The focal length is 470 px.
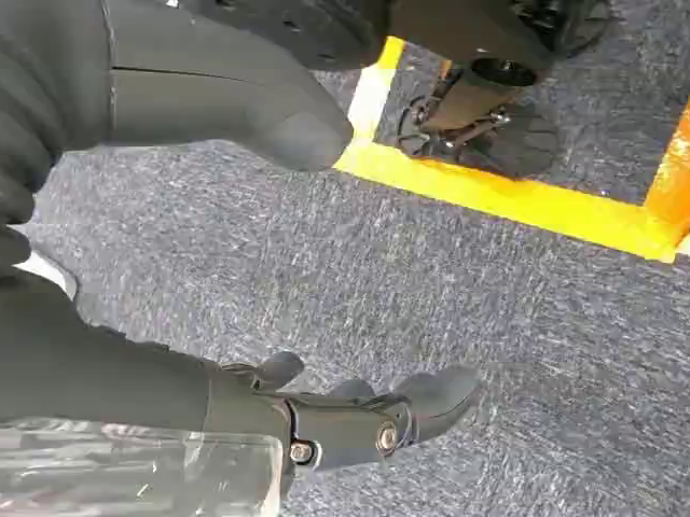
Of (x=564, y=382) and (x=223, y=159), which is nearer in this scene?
(x=564, y=382)

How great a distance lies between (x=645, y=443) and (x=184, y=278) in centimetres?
81.8

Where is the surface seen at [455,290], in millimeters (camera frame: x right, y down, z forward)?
(164, 48, 693)

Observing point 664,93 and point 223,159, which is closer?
point 664,93

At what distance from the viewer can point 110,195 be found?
3.543 feet

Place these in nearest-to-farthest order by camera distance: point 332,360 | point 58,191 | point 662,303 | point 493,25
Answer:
1. point 493,25
2. point 662,303
3. point 332,360
4. point 58,191

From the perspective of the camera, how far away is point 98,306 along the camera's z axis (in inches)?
42.04

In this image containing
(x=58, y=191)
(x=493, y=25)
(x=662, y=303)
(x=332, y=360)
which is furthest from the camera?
(x=58, y=191)

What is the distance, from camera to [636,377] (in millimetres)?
577

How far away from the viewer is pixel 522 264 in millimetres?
650

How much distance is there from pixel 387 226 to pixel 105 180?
0.727 m

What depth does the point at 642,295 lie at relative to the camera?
579 millimetres

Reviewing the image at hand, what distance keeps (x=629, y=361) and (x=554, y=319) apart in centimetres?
10.1

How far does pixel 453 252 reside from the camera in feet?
2.287

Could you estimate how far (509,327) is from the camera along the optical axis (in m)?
0.653

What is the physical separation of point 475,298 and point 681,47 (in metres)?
0.412

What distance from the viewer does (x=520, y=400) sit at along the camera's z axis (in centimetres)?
64.1

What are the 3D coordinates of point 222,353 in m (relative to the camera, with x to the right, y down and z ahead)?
(-0.233, 0.182, 0.892)

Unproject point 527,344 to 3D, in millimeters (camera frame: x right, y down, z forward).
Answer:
(253, 119, 641)

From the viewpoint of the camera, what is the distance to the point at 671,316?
1.849 ft

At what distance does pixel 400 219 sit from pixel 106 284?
2.350 feet

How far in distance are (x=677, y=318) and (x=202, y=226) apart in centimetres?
80.0

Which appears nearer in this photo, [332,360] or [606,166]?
[606,166]
